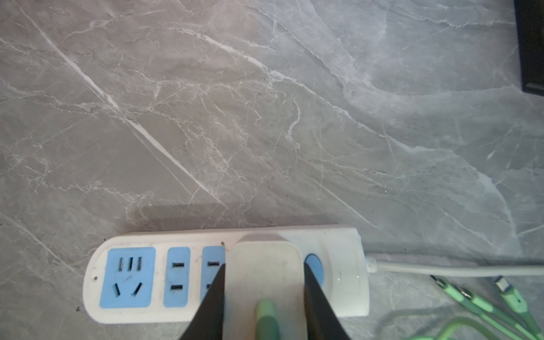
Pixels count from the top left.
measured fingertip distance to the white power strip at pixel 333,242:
5.8 cm
